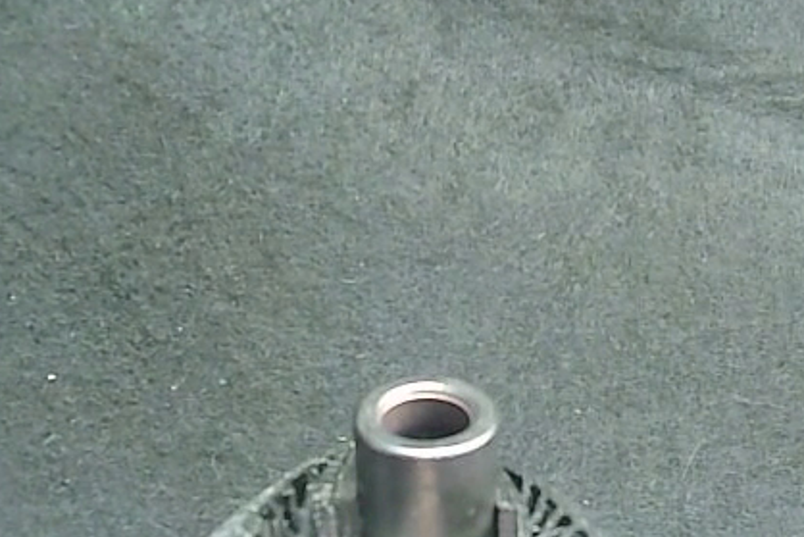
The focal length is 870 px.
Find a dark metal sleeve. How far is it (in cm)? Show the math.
Position in the image: (427, 522)
Endpoints: (356, 523), (514, 520)
Span in pixels = sqrt((514 - 356)**2 + (523 - 520)**2) = 158 px
Real span ~ 2.1 cm
Depth = focal length * real span / span in pixels = 870 * 2.1 / 158 = 11.6 cm
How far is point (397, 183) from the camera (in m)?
0.187
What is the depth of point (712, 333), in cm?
20.6
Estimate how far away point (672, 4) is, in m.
0.209
